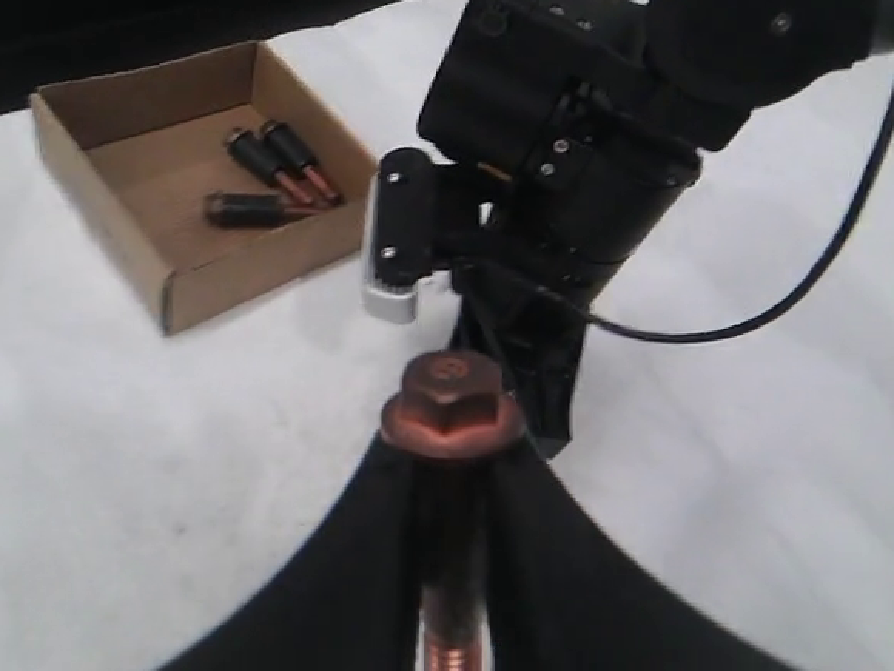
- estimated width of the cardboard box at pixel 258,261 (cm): 16.3
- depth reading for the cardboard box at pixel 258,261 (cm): 42.5
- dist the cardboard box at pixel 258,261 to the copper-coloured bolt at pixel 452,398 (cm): 34.1
